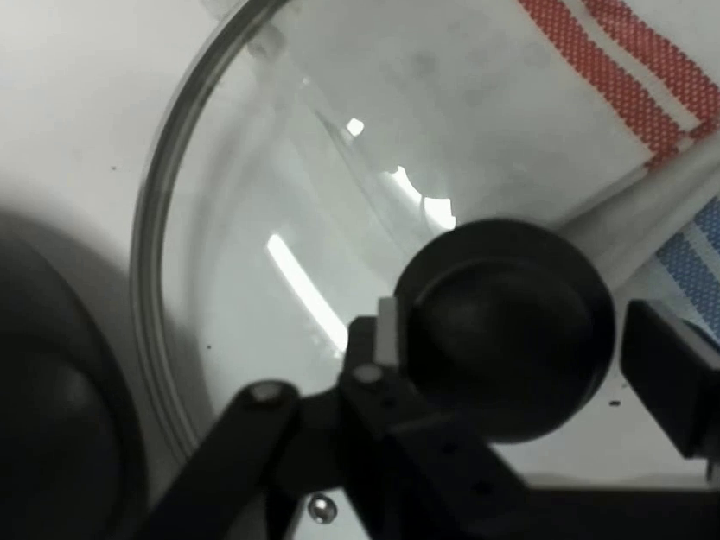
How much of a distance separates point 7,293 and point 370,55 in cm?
13.5

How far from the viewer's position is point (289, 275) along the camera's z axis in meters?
0.235

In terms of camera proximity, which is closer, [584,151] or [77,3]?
[584,151]

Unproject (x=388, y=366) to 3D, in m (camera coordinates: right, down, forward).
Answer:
(0.006, 0.020, 0.128)

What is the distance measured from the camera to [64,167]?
0.263 metres

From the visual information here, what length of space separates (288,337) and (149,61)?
0.394ft

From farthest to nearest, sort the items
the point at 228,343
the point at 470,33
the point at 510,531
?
the point at 228,343, the point at 470,33, the point at 510,531

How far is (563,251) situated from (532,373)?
3.3cm

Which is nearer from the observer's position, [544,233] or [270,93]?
[544,233]

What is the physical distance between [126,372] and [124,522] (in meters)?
0.061

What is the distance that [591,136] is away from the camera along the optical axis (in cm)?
17.0

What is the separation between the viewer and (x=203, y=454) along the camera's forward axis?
0.102 metres

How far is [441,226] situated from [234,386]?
105mm

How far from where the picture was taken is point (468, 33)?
0.589 ft

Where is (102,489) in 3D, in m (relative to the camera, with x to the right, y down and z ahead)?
(-0.080, 0.068, 0.204)

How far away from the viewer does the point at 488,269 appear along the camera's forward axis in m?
0.160

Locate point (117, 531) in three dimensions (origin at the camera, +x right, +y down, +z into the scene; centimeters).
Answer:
(-7.8, 8.5, 21.3)

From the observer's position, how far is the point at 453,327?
162mm

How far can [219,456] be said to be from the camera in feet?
0.331

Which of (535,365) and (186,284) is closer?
(535,365)

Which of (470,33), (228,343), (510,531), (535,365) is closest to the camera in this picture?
(510,531)

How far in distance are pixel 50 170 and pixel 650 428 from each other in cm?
24.6

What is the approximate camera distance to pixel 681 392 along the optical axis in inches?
5.34
